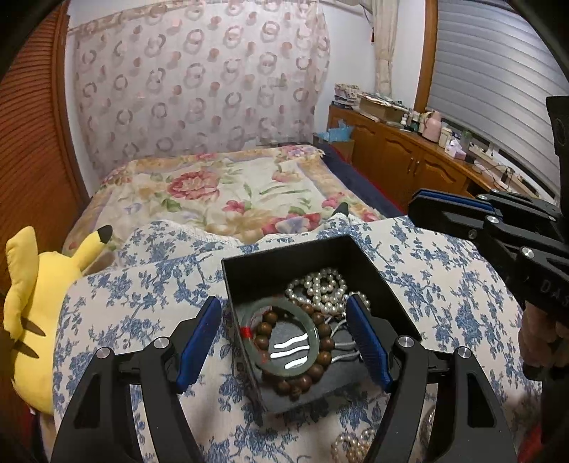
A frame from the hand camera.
How far away does the surface at (128, 153) sit from the point where this was shot?
Answer: 1.46 metres
Estimate depth: the surface at (260, 152).
Answer: 1.24 metres
Is the separation between the surface at (302, 344) and the camera under 0.3 metres?
Answer: yep
